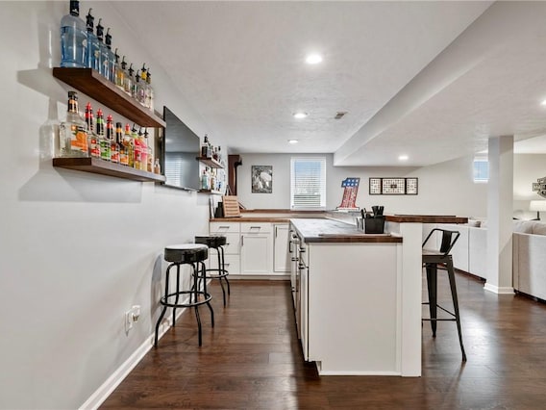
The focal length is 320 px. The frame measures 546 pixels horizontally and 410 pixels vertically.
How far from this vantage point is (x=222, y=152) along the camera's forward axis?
558 centimetres

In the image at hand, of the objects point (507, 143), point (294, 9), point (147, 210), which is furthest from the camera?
point (507, 143)

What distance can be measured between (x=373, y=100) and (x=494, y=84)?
1234mm

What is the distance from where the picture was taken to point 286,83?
9.36 ft

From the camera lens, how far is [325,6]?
1.76 metres

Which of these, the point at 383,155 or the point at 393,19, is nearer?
the point at 393,19

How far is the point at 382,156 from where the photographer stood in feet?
18.0

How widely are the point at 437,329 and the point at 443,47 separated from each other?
2278 mm

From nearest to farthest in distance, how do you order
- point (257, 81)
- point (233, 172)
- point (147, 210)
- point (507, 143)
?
point (147, 210) < point (257, 81) < point (507, 143) < point (233, 172)

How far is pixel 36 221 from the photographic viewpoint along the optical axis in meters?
1.25

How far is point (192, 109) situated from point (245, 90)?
792 millimetres

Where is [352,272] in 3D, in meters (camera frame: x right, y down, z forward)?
(0.51, 0.43, 2.01)

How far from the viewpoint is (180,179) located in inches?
116

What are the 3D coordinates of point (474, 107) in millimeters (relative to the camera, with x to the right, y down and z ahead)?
(1765, -855, 2751)

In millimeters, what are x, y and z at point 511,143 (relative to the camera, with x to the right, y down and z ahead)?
(3063, -782, 4020)

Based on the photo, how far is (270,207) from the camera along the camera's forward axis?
22.2ft

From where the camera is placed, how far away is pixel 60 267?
1382 mm

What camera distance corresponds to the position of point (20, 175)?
117 centimetres

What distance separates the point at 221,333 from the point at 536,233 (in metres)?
4.02

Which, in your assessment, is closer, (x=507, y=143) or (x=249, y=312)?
(x=249, y=312)

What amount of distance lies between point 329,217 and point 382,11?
356 centimetres

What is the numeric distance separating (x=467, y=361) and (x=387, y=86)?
232 cm

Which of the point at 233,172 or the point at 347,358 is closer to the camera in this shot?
the point at 347,358
